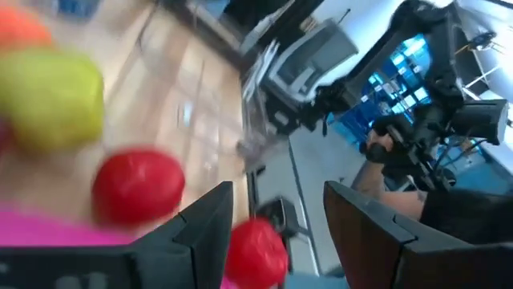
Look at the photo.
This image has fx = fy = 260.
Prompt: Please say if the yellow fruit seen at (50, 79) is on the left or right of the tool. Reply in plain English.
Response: Relative to the end effector, the yellow fruit seen at (50, 79) falls on the left.

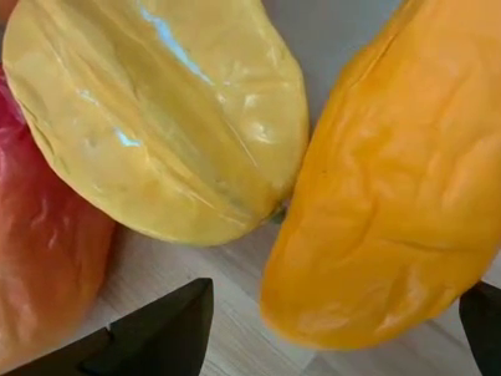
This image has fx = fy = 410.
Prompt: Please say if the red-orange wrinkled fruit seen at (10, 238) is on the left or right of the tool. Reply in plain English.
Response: Relative to the end effector, the red-orange wrinkled fruit seen at (10, 238) falls on the left.

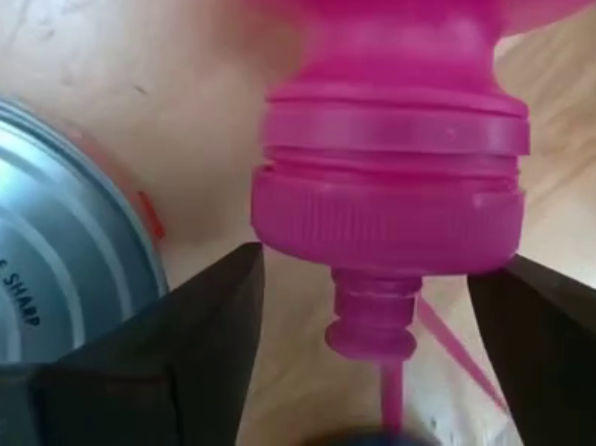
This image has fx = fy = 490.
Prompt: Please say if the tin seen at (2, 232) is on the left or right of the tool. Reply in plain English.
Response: Relative to the end effector, the tin seen at (2, 232) falls on the left.

